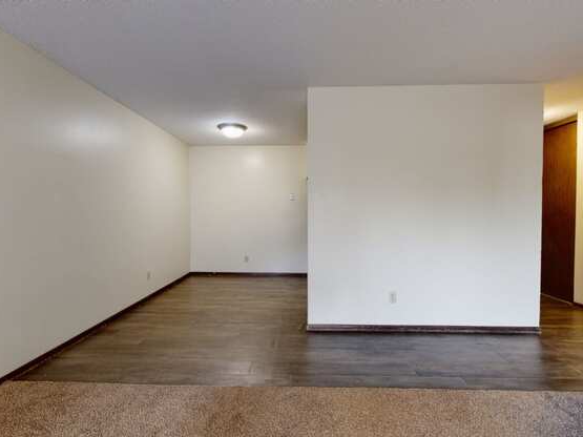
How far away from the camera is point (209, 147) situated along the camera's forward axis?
6268 mm

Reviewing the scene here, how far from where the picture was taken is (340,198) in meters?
3.39

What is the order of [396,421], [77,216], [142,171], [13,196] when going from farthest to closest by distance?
[142,171], [77,216], [13,196], [396,421]

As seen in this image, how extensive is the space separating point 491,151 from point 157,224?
427 centimetres

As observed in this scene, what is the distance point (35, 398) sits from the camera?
6.97 ft

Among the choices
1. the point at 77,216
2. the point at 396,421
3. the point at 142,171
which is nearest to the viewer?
the point at 396,421

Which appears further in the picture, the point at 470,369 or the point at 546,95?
the point at 546,95

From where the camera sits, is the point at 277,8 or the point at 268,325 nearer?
the point at 277,8

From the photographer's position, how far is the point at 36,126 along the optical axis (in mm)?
2610

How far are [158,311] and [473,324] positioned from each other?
3.51 m

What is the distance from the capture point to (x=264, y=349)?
2935 mm

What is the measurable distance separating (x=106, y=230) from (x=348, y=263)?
2591mm

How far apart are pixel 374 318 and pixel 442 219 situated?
122 cm

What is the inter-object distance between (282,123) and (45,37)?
2.80 metres

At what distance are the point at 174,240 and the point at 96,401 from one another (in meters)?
3.63

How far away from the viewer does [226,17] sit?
2.16 m

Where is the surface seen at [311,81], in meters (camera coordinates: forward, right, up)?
(3.19, 0.19, 1.30)

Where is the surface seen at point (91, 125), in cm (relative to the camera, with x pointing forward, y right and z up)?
(333, -200, 93)

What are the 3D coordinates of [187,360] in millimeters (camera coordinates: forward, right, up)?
(2711, -846, -1156)

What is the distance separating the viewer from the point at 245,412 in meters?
2.00

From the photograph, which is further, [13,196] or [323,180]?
[323,180]

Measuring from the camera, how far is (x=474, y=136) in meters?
3.32

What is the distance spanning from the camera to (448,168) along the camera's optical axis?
3348mm
